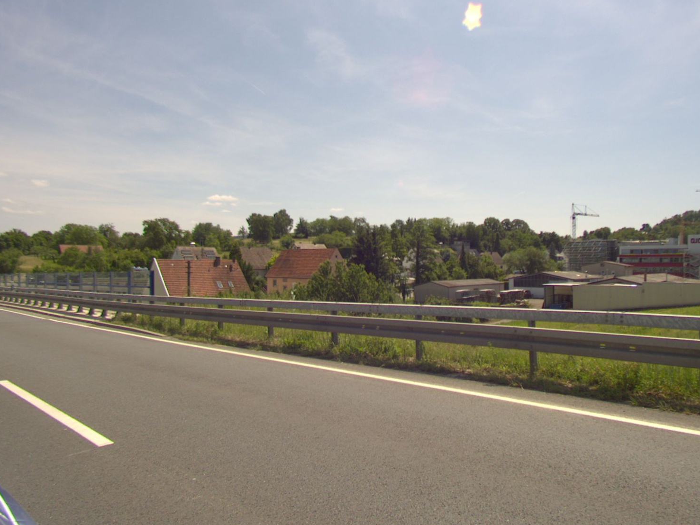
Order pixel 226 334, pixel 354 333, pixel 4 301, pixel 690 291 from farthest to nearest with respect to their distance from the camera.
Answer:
pixel 690 291
pixel 4 301
pixel 226 334
pixel 354 333

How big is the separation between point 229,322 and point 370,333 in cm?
427

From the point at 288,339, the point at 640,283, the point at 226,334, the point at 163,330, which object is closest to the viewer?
the point at 288,339

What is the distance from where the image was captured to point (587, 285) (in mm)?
72262

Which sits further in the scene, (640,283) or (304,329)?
(640,283)

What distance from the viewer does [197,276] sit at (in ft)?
250

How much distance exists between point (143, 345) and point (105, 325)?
16.4 feet

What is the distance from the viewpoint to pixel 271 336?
34.4 feet

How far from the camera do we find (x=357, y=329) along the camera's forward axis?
8369 millimetres

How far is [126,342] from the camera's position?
1138cm

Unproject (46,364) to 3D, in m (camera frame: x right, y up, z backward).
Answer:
(-5.33, -1.74, -8.65)

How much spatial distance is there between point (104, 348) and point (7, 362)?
1.95 metres

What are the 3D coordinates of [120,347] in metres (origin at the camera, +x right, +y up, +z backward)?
(-5.00, -1.81, -10.65)

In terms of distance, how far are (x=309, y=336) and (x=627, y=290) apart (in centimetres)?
7249

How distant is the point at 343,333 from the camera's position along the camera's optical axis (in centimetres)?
864

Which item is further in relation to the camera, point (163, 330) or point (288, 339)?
point (163, 330)

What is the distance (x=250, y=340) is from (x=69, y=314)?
467 inches

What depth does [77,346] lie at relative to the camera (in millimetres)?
11103

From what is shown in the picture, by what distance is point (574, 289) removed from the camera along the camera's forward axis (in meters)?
73.5

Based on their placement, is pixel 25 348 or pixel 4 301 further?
pixel 4 301

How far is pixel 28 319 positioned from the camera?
18.1 metres

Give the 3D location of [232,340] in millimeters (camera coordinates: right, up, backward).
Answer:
(-2706, -1757, -11171)

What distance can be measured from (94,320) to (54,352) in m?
6.95
